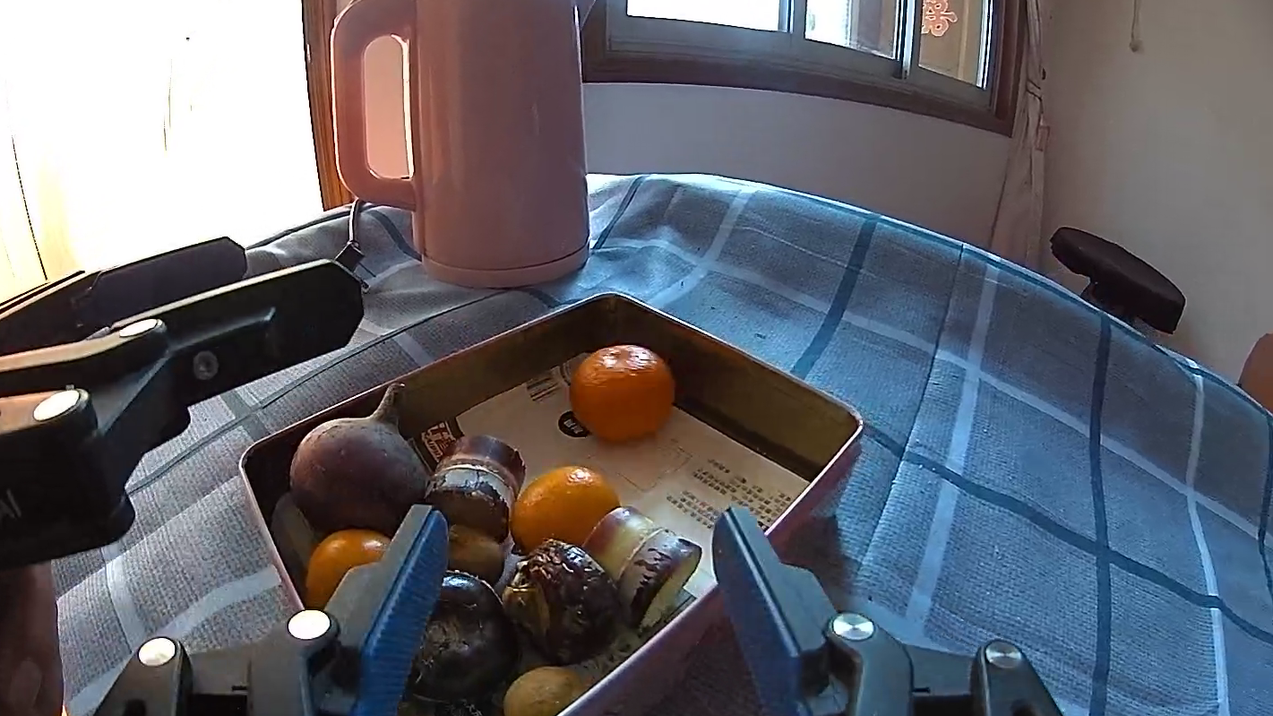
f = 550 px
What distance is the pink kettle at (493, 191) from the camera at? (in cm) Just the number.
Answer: 37.0
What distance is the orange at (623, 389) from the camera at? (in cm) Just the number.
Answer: 24.0
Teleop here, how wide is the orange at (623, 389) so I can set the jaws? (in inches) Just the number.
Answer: 1.9
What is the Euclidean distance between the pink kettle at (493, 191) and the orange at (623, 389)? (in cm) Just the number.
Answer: 20.3
